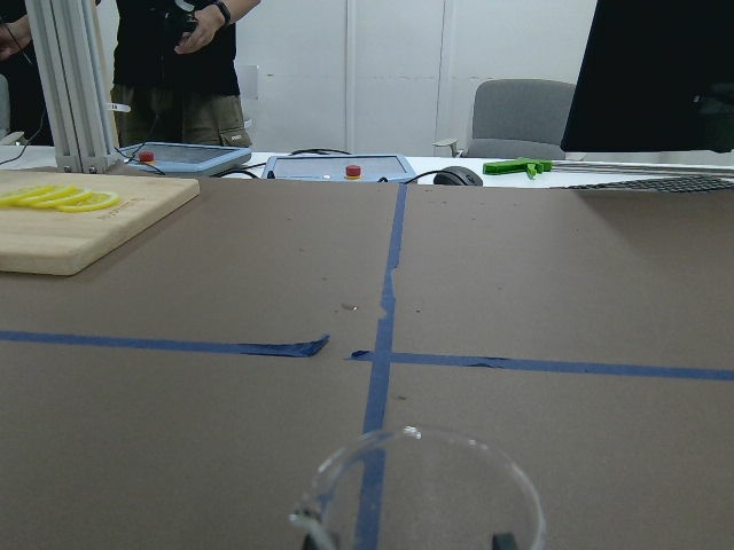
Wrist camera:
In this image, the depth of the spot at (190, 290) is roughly 0.381 metres.
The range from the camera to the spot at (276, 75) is 2.442 metres.
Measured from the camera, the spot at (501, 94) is 2.184 metres away.
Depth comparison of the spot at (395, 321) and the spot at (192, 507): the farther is the spot at (395, 321).
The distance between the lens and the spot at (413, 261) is 0.437 metres.
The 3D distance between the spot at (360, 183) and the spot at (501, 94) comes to 1.736 metres.
